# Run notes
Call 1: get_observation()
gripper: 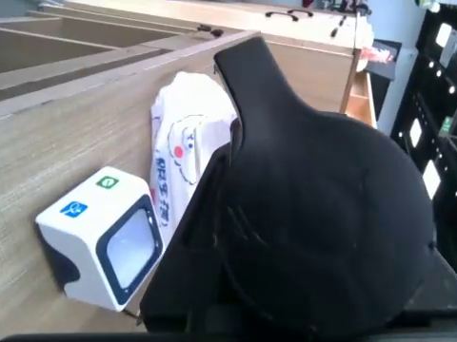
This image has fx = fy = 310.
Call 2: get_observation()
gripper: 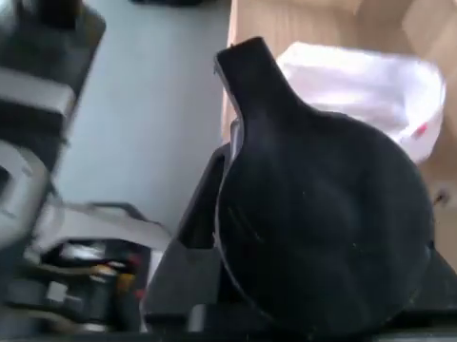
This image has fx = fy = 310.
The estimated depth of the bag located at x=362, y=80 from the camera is fifty-seven centimetres.
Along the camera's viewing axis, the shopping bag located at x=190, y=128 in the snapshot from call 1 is thirty-eight centimetres out.
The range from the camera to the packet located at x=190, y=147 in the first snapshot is thirty-eight centimetres.
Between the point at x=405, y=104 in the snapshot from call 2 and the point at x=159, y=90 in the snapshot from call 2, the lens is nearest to the point at x=405, y=104 in the snapshot from call 2.
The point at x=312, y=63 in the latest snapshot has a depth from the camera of fifty-seven centimetres.
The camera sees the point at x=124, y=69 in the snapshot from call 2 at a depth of one hundred sixty-nine centimetres.
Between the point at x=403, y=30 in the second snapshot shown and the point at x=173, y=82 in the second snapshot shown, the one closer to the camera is the point at x=403, y=30 in the second snapshot shown.
